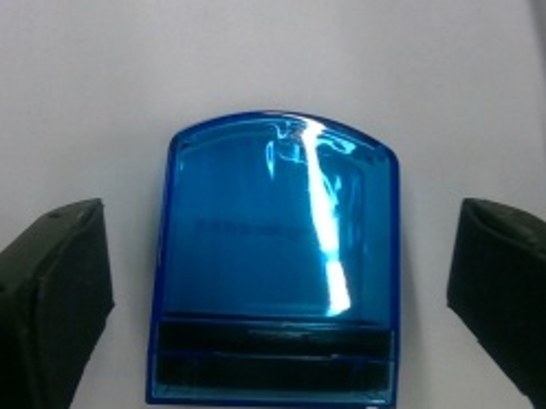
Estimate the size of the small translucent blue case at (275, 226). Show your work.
Real size ≈ 5.9 cm
Edge pixels: (272, 404), (278, 112)
Size in the image = √((278 - 272)² + (404 - 112)²) = 292 px
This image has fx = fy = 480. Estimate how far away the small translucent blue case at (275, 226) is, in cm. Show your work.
Distance = focal length × real size / size in the image = 480 × 5.9 / 292 = 9.7 cm
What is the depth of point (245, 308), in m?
0.10
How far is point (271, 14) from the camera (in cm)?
11.4
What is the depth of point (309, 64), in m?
0.11
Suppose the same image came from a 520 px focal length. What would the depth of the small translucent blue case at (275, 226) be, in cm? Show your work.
Distance = focal length × real size / size in the image = 520 × 5.9 / 292 = 10.5 cm
